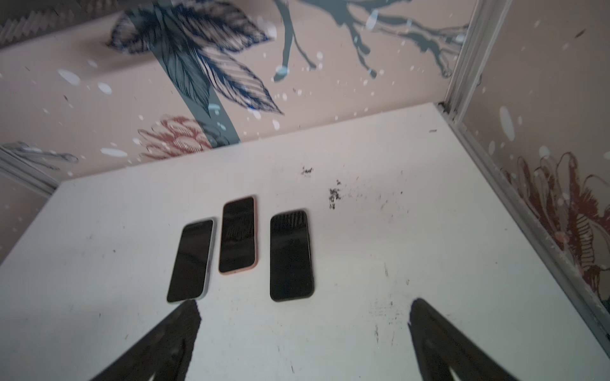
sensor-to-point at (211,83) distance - 494 millimetres
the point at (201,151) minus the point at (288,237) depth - 208 millimetres
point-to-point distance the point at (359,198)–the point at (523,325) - 272 millimetres
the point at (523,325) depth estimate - 276 millimetres
